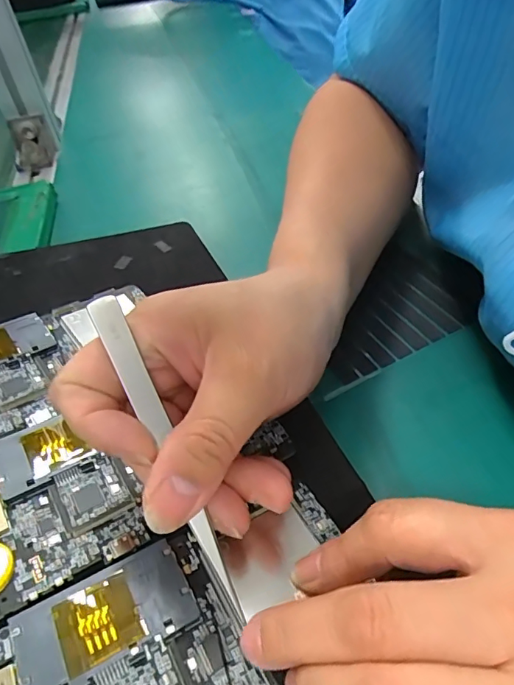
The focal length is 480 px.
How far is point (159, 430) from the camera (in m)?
0.16
